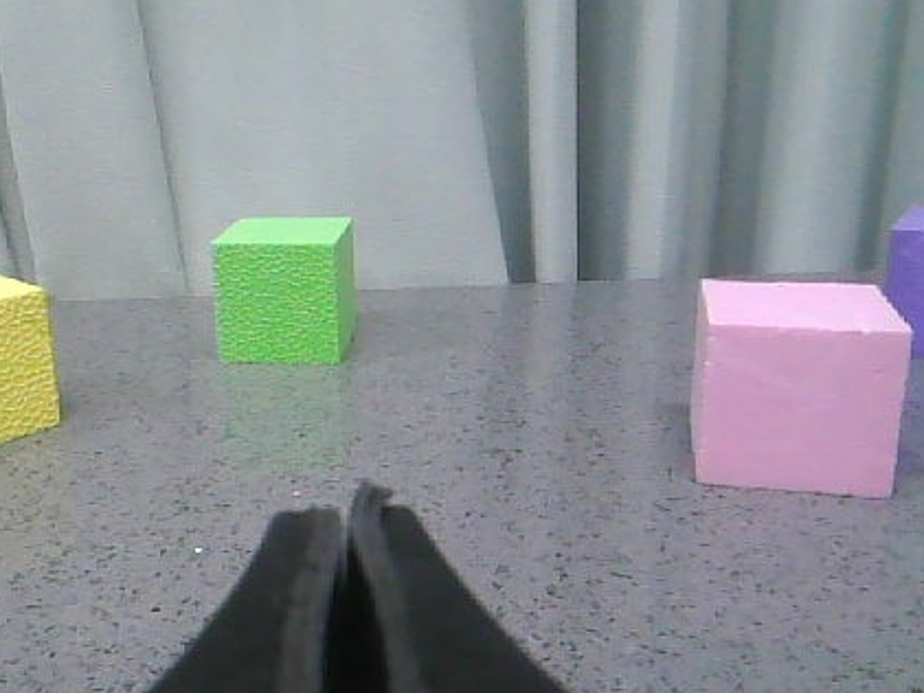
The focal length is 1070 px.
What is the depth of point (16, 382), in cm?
44.0
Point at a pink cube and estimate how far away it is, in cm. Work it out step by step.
Pixel: (802, 360)
Opposite edges: (791, 490), (808, 284)
Span in the image = √((808 - 791)² + (490 - 284)²) = 207 px
True span ≈ 7.6 cm
Distance = focal length · true span / span in the image = 1070 · 7.6 / 207 = 39.3 cm
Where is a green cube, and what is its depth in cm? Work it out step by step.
Pixel: (284, 268)
Opposite edges: (284, 218), (284, 360)
Span in the image = 360 - 218 = 142 px
True span ≈ 7.3 cm
Distance = focal length · true span / span in the image = 1070 · 7.3 / 142 = 55.0 cm
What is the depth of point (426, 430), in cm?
43.6
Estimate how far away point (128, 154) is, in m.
0.630
